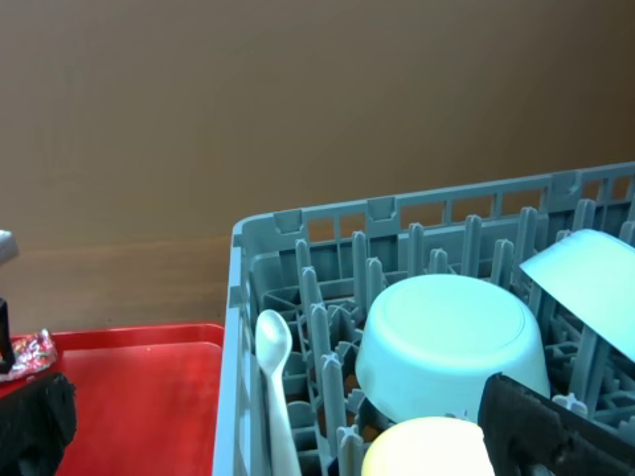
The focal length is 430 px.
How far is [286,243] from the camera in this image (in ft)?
1.436

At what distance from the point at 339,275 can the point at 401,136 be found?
233mm

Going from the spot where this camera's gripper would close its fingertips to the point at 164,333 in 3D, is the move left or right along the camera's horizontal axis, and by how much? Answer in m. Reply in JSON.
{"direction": "left", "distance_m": 0.142}

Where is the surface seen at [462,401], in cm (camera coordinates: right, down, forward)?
(7.7, 8.8, 23.8)

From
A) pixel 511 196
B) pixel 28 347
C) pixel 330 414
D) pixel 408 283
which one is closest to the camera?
pixel 330 414

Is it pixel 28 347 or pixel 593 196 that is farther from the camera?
pixel 593 196

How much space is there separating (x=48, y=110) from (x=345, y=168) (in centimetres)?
42.5

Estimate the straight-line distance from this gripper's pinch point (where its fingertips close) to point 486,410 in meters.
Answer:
0.046

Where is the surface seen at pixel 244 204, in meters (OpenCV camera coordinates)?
(-0.108, -0.050, 0.624)

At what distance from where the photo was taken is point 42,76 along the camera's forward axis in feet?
1.786

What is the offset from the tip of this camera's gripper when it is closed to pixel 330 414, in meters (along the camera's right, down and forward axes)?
(0.017, 0.072, 0.166)

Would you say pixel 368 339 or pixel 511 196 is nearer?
pixel 368 339

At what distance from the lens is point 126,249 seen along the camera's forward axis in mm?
631

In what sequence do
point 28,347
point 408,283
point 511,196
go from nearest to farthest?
point 408,283 < point 28,347 < point 511,196

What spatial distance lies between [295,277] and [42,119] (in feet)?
1.428

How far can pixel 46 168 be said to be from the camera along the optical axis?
0.597m

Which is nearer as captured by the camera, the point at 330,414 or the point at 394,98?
the point at 330,414

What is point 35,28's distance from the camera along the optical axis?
20.47 inches

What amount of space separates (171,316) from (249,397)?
24.5 centimetres

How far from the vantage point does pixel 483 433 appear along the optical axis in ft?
0.322

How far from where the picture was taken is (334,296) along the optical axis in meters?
0.451

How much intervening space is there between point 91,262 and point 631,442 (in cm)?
62.1

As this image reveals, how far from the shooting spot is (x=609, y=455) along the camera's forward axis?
0.213 ft

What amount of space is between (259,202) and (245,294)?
0.323m

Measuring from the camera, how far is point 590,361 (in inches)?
11.03

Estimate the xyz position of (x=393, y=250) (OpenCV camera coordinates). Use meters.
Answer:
(0.078, 0.013, 0.456)

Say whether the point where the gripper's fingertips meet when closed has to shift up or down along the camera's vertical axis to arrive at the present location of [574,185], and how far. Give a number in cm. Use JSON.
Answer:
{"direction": "up", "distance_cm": 8.8}
